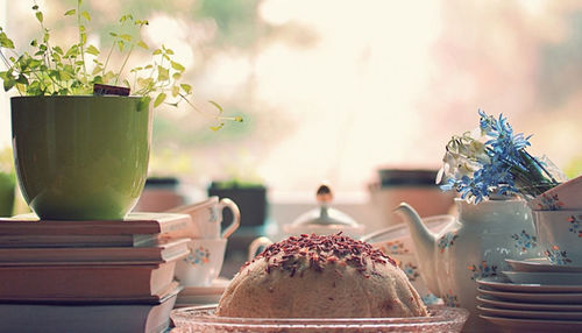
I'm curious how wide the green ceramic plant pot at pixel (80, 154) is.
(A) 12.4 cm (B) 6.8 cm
A

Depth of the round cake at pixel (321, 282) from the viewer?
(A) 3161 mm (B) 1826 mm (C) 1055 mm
C

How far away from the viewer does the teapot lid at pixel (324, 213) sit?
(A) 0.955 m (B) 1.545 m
B

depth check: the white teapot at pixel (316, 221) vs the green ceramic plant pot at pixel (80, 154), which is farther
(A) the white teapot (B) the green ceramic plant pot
A

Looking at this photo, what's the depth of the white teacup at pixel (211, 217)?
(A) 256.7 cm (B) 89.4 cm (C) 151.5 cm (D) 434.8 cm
C

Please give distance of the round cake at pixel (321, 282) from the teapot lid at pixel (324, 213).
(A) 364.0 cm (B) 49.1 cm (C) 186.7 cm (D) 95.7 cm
B

